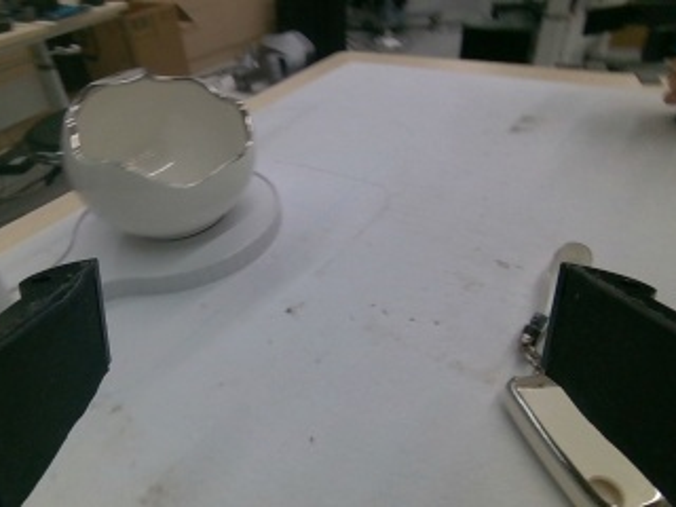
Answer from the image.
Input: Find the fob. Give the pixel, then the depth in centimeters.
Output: (x=571, y=455), 19 centimeters
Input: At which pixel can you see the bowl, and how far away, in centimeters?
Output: (x=157, y=153), 38 centimeters
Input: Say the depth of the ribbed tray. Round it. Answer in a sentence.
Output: I don't see the ribbed tray anywhere in the frame.
